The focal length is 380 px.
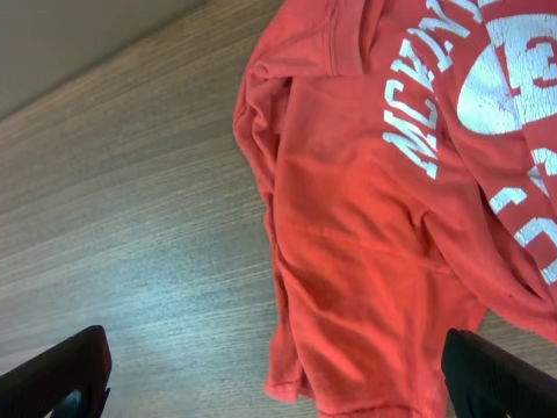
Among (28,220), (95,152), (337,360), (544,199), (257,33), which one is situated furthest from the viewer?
(28,220)

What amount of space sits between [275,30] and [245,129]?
7.0 cm

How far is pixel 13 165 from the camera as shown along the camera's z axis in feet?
1.214

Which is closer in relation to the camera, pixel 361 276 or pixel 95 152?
pixel 361 276

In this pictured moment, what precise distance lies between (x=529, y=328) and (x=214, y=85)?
10.25 inches

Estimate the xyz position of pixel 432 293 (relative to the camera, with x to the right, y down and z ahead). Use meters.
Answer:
(0.088, 0.048, 0.214)

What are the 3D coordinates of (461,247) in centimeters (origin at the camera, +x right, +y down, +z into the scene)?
(10.0, 2.1, 20.3)

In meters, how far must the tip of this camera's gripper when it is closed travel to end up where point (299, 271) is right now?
0.138

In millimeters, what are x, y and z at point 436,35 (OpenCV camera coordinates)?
(95, -105, 223)

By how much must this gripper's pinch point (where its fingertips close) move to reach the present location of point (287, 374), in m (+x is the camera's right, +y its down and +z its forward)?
(0.004, 0.068, 0.139)

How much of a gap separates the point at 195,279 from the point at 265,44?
0.577 ft

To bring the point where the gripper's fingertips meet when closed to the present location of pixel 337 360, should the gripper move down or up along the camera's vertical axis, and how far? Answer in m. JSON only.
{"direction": "down", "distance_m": 0.054}

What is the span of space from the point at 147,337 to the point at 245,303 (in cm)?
9.0

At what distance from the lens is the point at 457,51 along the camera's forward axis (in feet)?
0.700

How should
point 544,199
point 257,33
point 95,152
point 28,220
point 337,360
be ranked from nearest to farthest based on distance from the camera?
point 544,199, point 337,360, point 257,33, point 95,152, point 28,220

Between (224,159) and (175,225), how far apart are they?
0.064m

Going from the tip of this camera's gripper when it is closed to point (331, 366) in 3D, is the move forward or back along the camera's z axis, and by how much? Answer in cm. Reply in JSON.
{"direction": "forward", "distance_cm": 12.4}

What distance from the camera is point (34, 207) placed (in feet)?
1.161

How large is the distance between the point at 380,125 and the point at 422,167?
0.126 ft

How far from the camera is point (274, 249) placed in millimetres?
257

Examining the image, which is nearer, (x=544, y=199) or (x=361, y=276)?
(x=544, y=199)

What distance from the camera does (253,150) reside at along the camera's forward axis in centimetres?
25.9

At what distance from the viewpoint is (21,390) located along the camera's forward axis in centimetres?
6.3

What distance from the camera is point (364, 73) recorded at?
0.242 meters

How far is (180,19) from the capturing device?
309mm

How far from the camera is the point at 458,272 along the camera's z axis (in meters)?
0.205

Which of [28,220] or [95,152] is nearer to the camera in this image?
[95,152]
